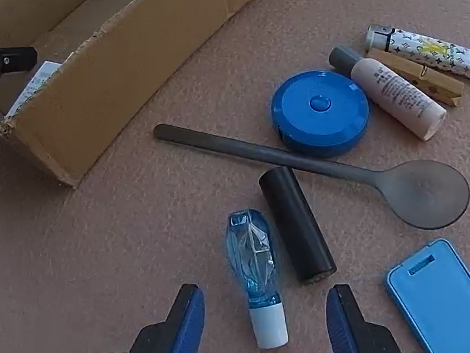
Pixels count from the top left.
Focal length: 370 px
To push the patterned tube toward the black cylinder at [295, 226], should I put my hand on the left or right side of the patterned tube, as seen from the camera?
Right.

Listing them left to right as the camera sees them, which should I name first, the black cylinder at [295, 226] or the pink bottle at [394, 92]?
The black cylinder.

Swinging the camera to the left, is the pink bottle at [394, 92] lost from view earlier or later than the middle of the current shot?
Earlier.

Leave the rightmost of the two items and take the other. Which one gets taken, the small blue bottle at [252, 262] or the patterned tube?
The small blue bottle.

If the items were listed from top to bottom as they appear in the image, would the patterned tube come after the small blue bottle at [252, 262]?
No.

